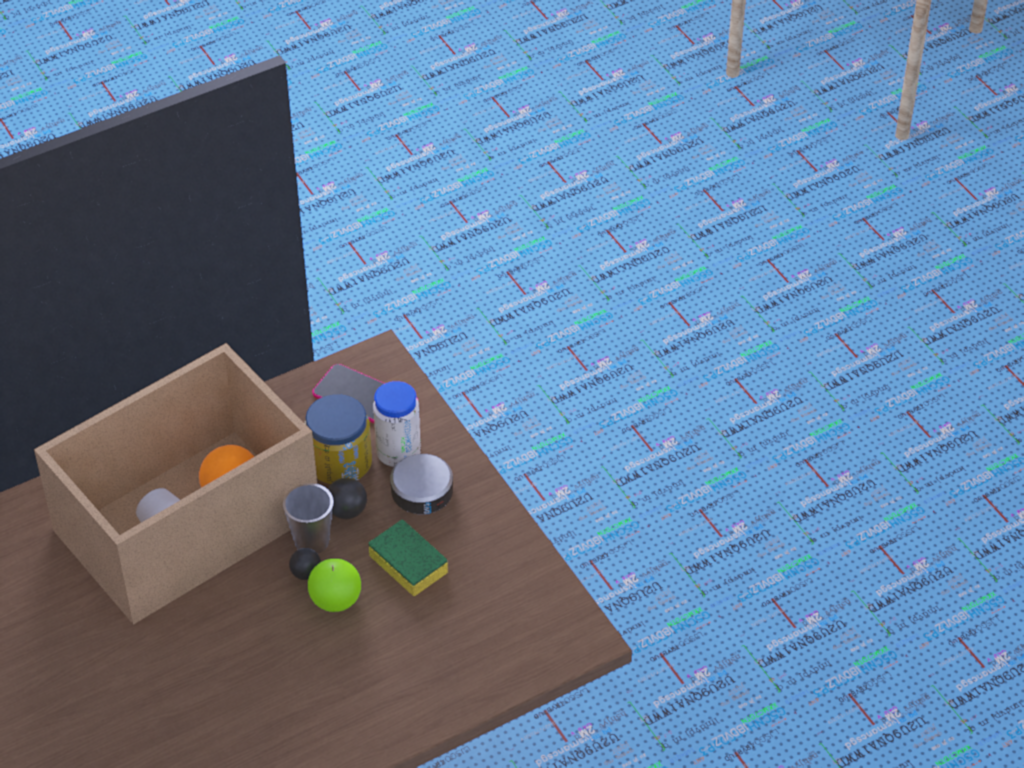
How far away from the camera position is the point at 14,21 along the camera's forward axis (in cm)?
505.6

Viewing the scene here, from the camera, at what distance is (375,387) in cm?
340.1

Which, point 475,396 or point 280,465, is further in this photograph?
point 475,396

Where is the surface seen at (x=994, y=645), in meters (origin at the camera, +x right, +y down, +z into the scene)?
(0.803, 0.435, 3.985)

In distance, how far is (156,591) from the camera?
312.6cm

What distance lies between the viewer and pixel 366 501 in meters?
3.236

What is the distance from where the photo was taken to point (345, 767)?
2991mm

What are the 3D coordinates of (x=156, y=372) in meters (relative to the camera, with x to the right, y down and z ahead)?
(-0.561, -0.018, 3.780)

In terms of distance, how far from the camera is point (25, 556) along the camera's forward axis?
3.212 m

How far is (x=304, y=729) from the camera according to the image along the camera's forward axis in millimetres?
3028

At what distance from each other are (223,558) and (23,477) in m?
0.722

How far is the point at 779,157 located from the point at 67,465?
2041mm

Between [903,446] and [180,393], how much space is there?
1.556 metres

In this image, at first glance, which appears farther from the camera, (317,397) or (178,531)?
(317,397)

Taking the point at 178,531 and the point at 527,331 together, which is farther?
the point at 527,331

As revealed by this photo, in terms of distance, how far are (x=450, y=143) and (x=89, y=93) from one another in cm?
75.7

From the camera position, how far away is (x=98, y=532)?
305.4 centimetres
